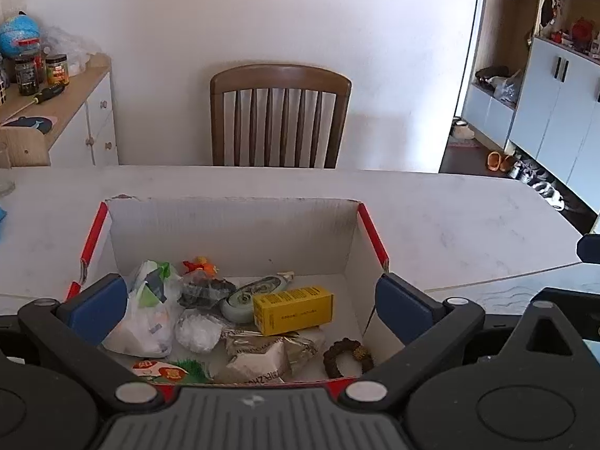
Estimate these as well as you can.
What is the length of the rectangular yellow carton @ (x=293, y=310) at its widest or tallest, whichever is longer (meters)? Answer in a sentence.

The physical length of the rectangular yellow carton @ (x=293, y=310) comes to roughly 0.078 meters.

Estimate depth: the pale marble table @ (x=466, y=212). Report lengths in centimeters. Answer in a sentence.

From the viewpoint of this photo, the pale marble table @ (x=466, y=212) is 60.2 centimeters away.

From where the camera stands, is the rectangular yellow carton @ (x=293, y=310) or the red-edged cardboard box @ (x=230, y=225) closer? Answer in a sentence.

Looking at the rectangular yellow carton @ (x=293, y=310) and the red-edged cardboard box @ (x=230, y=225), what sits nearer the lens is the rectangular yellow carton.

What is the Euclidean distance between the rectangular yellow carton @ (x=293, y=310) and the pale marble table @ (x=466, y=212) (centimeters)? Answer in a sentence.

The estimated distance from the pale marble table @ (x=466, y=212) to the rectangular yellow carton @ (x=293, y=310) is 42.2 centimeters.

